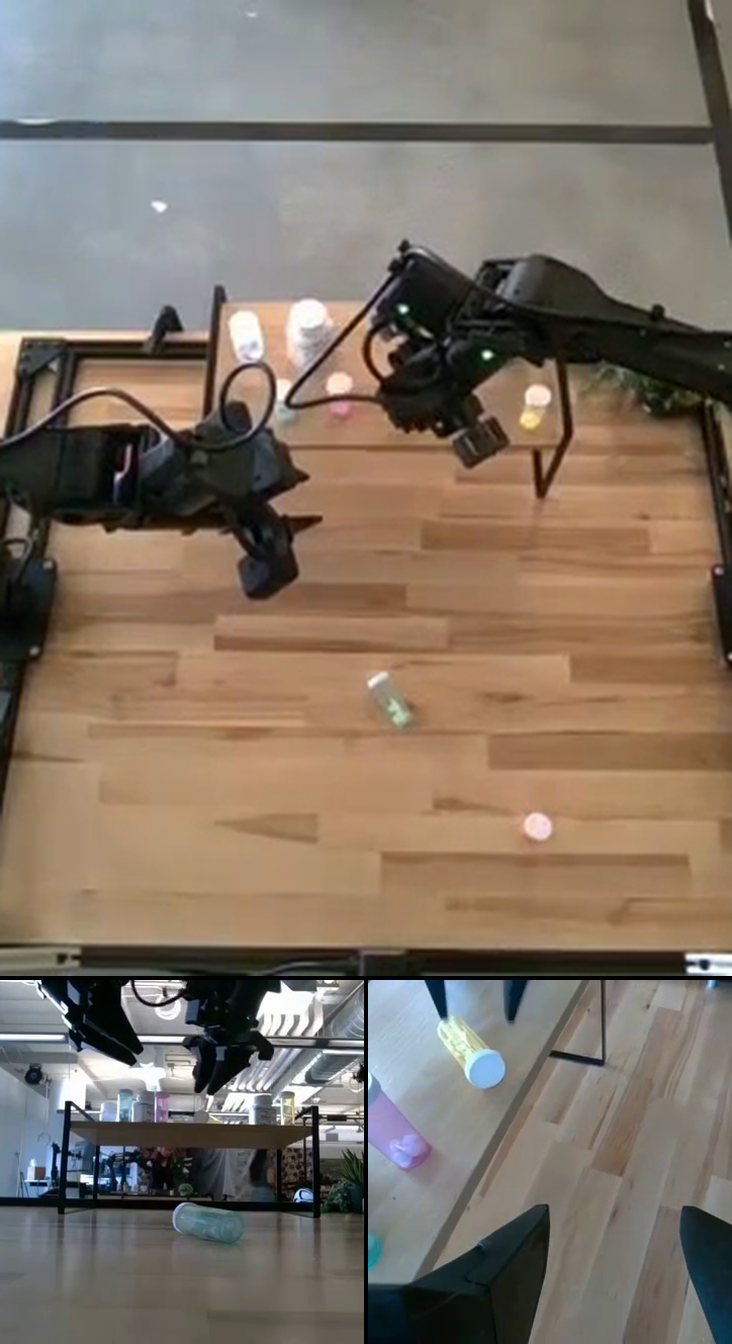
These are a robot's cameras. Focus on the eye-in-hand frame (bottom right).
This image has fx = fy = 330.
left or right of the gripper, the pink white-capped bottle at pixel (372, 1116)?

Left.

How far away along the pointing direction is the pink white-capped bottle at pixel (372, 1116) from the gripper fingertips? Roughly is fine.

6cm.

